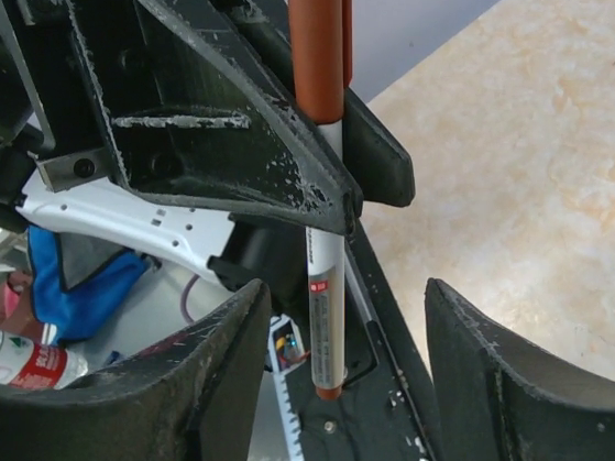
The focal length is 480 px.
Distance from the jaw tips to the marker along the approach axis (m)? The marker is 0.013 m ahead.
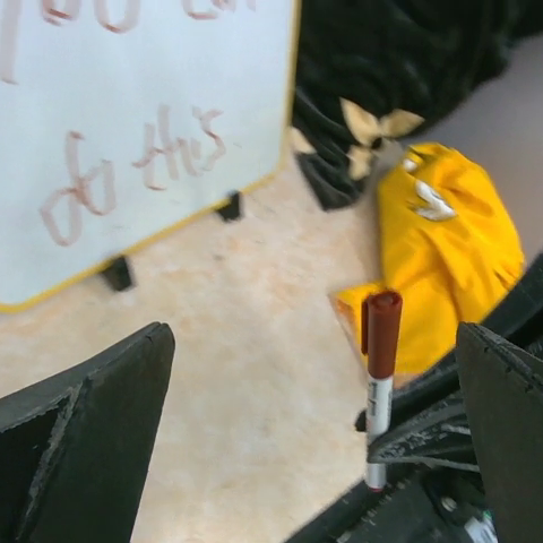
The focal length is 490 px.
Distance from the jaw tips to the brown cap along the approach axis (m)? The brown cap is 0.023 m ahead.
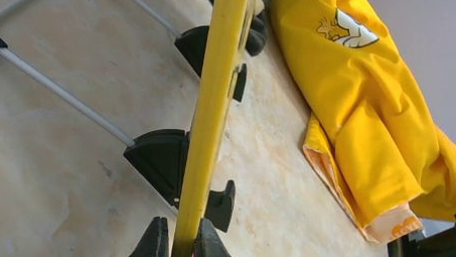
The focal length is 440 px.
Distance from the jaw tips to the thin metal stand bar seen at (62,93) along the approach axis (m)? The thin metal stand bar seen at (62,93) is 0.104 m ahead.
